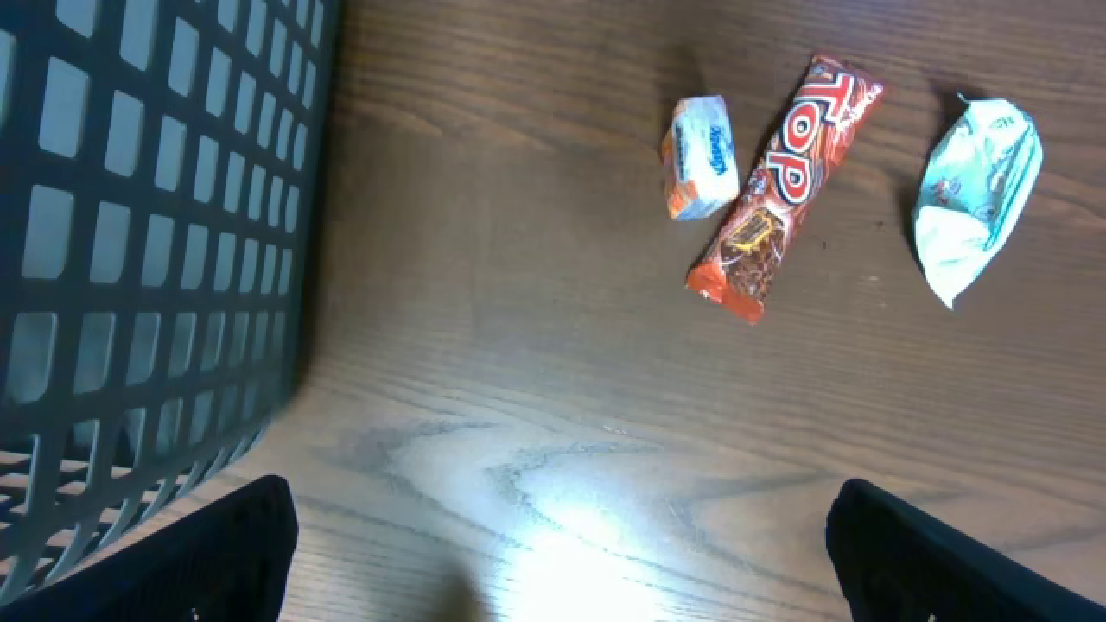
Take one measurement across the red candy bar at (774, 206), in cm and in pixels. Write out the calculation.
Actual size ≈ 16.6 cm
Endpoints: (720, 303), (854, 68)
Apparent size = √((854 - 720)² + (303 - 68)²) = 271 px
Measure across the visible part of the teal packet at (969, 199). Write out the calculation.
Actual size ≈ 5.5 cm
Endpoints: (924, 179), (1015, 221)
Apparent size = √((1015 - 924)² + (221 - 179)²) = 100 px
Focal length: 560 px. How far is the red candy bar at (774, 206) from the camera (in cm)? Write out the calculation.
Distance from the camera = focal length × actual size / apparent size = 560 × 16.6 / 271 = 34.3 cm
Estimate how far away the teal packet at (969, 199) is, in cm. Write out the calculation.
Distance from the camera = focal length × actual size / apparent size = 560 × 5.5 / 100 = 30.8 cm
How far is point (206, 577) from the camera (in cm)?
7.8
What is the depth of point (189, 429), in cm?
24.2
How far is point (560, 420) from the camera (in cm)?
36.3
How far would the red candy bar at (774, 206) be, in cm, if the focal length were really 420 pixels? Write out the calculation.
Distance from the camera = focal length × actual size / apparent size = 420 × 16.6 / 271 = 25.7 cm
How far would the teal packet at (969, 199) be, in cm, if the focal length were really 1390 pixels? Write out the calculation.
Distance from the camera = focal length × actual size / apparent size = 1390 × 5.5 / 100 = 76.5 cm
